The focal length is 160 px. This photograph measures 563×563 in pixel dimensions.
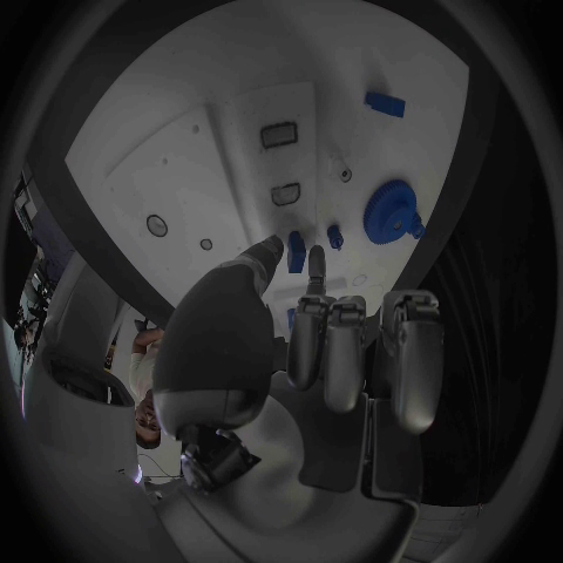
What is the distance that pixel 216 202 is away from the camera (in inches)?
4.46

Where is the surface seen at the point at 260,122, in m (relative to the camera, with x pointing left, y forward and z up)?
(0.015, 0.079, 0.081)

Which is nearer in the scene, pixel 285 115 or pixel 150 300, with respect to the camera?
pixel 285 115

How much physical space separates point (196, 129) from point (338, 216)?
0.133 meters

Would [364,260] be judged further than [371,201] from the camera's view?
Yes

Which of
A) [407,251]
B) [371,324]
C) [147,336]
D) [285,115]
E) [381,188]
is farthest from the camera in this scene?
[147,336]

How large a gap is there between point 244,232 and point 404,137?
16.0cm

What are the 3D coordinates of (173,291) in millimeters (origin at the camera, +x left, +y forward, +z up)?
(159, 192, -10)

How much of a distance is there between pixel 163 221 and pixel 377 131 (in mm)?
191

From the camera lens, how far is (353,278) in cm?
21.6

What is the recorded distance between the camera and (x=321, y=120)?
87mm

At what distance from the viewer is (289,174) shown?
106 mm

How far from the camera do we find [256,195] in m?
0.114

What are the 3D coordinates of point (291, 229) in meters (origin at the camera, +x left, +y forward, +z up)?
(-0.006, 0.140, 0.039)

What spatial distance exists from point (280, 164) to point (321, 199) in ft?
0.157

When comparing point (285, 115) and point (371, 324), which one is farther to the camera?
point (371, 324)

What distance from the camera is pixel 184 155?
3.29 inches

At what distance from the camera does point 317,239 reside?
0.161 m

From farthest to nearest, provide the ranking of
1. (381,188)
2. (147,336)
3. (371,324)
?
(147,336) → (371,324) → (381,188)

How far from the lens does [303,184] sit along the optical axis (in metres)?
0.113

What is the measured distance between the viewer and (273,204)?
0.399 feet

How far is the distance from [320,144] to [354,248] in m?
0.107

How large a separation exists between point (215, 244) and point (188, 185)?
53mm
